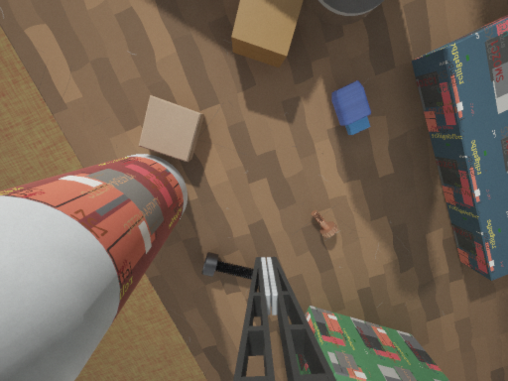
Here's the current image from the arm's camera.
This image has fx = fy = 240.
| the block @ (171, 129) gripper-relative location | 2 inches left, 3 inches up, 2 inches forward |
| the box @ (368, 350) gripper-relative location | 4 inches right, 4 inches down, 1 inch forward |
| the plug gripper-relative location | 3 inches right, 3 inches up, 2 inches forward |
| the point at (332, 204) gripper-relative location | 2 inches right, 0 inches up, 3 inches forward |
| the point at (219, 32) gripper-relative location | 1 inch left, 5 inches up, 3 inches forward |
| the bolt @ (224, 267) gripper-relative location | 1 inch left, 2 inches down, 2 inches forward |
